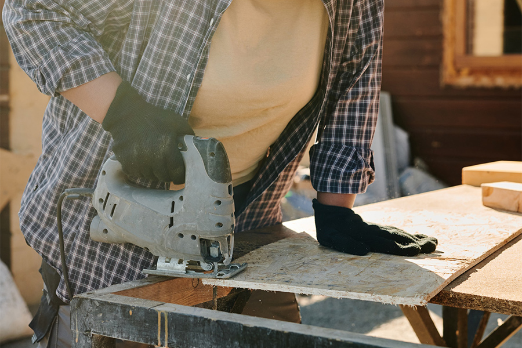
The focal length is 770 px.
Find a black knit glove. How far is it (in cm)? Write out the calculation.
Pixel: (365, 234)
Edge pixels: (316, 221), (433, 250)
Size in the image = sqrt((433 - 316)^2 + (250 - 221)^2) = 121 px
Real size ≈ 19.3 cm
Depth = focal length * real size / size in the image = 770 * 19.3 / 121 = 122.8 cm
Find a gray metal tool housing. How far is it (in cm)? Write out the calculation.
Pixel: (174, 213)
Edge pixels: (95, 208), (234, 216)
Size in the image = sqrt((234 - 95)^2 + (216 - 208)^2) = 139 px
Real size ≈ 19.6 cm
Depth = focal length * real size / size in the image = 770 * 19.6 / 139 = 108.6 cm
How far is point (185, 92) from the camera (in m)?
1.148
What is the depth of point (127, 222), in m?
1.096
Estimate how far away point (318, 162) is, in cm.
135.9
